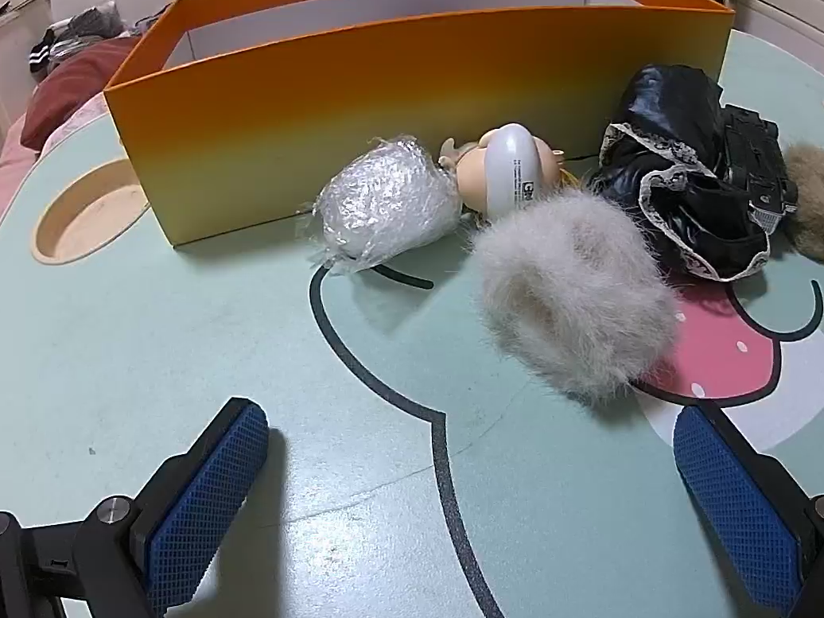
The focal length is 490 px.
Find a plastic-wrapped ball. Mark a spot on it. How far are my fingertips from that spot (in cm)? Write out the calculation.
Where the fingertips would meet: pixel (466, 392), depth: about 13.1 cm
Plastic-wrapped ball: pixel (384, 206), depth: about 13.5 cm
Forward = object depth - fingertip depth = 13.5 - 13.1 = 0.4 cm
Right of the fingertips: about -2.3 cm
Down from the fingertips: about -5.1 cm
Straight-line distance = sqrt(forward^2 + right^2 + down^2) = sqrt(0.4^2 + (-2.3)^2 + (-5.1)^2) = 5.6 cm
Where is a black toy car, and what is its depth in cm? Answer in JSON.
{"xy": [758, 174], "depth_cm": 15.7}
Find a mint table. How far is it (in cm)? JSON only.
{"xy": [153, 353], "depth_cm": 12.8}
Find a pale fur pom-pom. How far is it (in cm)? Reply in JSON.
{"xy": [575, 301], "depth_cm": 10.1}
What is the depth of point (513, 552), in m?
0.09
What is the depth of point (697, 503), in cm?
9.7
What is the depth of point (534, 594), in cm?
8.6
